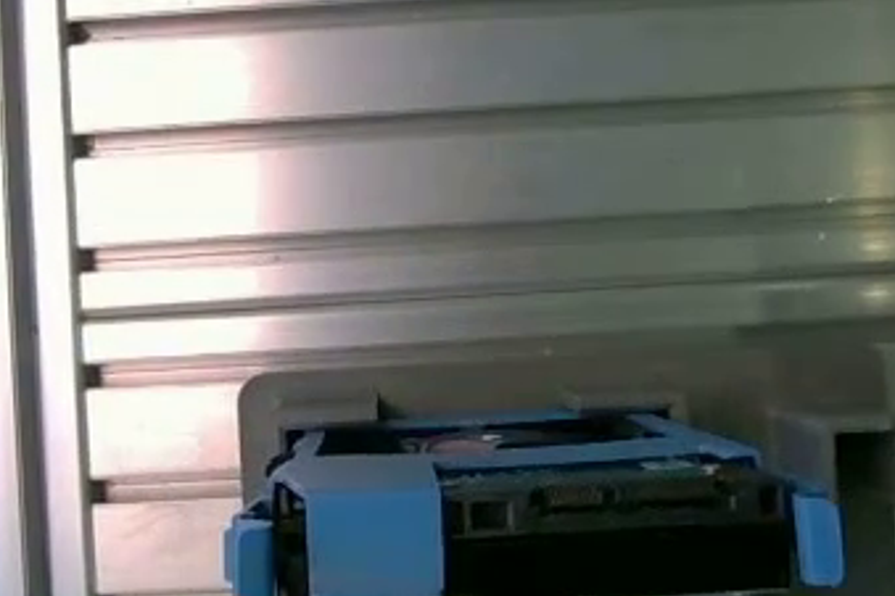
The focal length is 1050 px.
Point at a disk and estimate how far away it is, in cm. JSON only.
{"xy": [579, 502], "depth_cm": 20.4}
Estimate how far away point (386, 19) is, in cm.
36.2
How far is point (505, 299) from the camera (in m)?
0.359
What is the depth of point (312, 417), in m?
0.318
